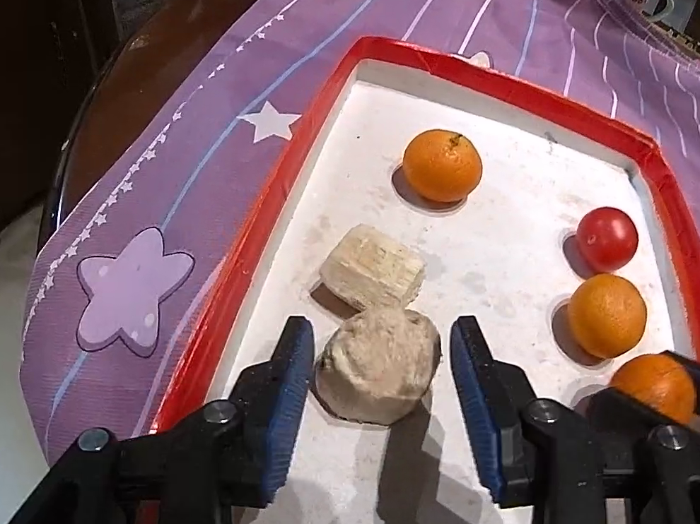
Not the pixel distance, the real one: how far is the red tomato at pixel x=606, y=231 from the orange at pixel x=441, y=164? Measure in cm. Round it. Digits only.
8
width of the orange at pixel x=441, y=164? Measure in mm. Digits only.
34
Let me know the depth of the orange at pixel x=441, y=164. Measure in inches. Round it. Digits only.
7
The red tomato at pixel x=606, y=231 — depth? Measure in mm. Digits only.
175
